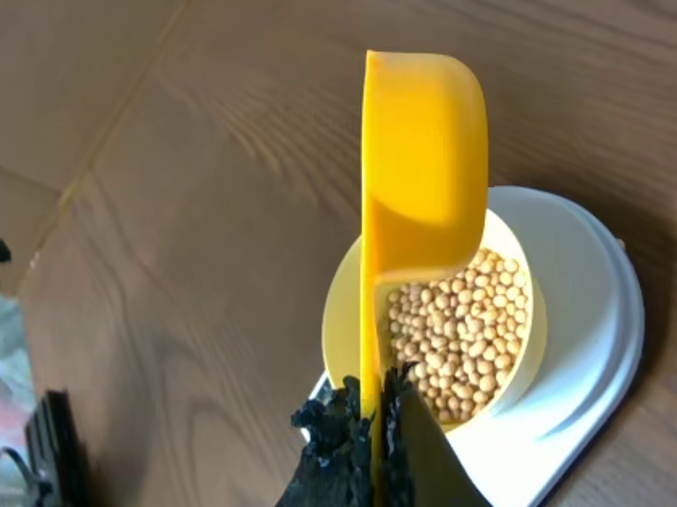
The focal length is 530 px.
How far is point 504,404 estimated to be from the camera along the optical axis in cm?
22.5

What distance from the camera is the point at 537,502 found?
0.25m

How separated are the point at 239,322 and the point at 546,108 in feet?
1.01

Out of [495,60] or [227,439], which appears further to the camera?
[227,439]

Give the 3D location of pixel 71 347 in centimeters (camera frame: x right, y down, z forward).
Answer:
(-34.6, 12.3, 69.7)

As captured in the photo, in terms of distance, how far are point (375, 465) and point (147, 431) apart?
504 mm

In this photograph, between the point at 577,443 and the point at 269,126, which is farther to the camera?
the point at 269,126

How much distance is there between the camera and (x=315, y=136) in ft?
1.62

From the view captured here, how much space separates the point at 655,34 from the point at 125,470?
0.57 m

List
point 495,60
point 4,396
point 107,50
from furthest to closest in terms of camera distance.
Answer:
point 4,396 > point 107,50 > point 495,60

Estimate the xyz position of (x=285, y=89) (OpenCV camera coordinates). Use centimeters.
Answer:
(-5.7, -17.6, 56.1)

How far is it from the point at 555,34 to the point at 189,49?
0.59 m

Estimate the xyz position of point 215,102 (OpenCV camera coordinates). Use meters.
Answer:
(-0.153, -0.190, 0.661)

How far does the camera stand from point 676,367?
240mm

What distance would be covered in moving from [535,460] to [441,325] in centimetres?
7.8

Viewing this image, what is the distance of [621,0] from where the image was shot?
0.32 meters

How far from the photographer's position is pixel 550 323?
0.24 meters

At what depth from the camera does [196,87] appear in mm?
714

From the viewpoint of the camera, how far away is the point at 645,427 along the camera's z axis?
241 millimetres

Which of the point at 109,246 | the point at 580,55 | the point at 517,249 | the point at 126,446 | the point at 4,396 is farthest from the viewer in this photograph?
the point at 4,396

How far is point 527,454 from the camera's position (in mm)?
251

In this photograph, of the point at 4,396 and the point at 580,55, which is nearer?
the point at 580,55

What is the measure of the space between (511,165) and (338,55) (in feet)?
0.82
